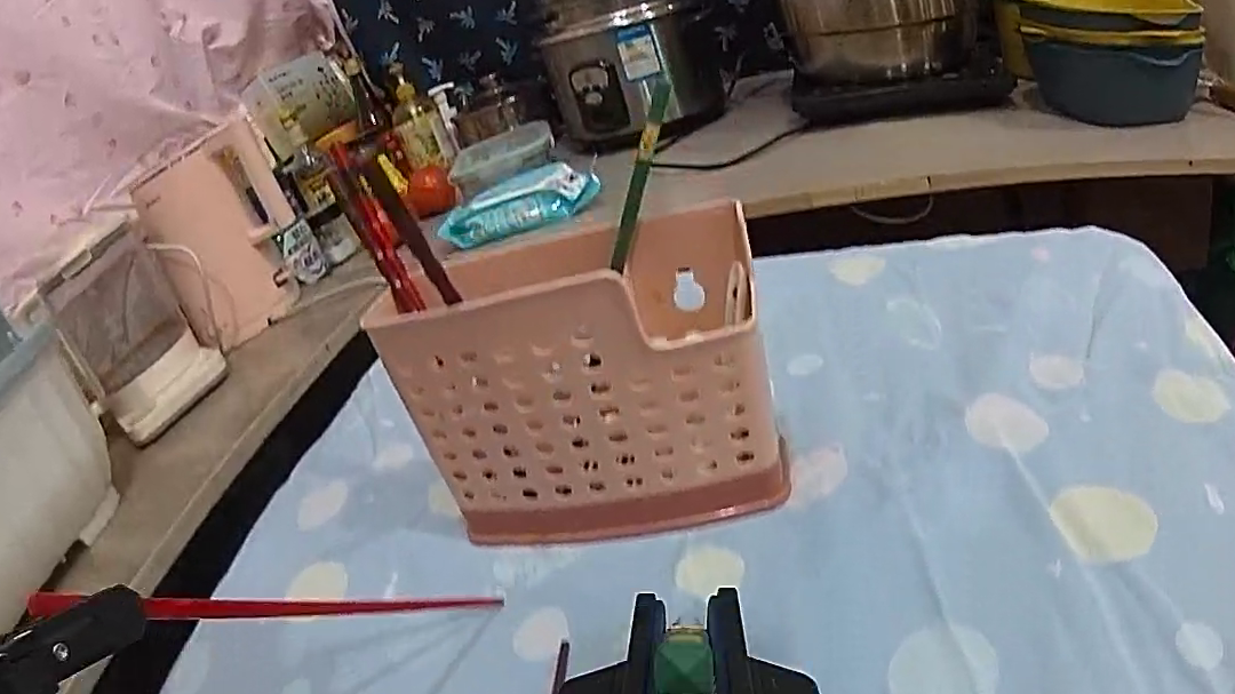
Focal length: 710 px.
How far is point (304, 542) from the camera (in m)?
0.434
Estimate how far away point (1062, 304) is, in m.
0.430
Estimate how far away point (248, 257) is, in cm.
69.4
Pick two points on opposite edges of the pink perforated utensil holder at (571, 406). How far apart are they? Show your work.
True size ≈ 16.2 cm
Edges: (546, 232), (602, 538)
Size in the image = √((602 - 546)² + (538 - 232)²) = 311 px
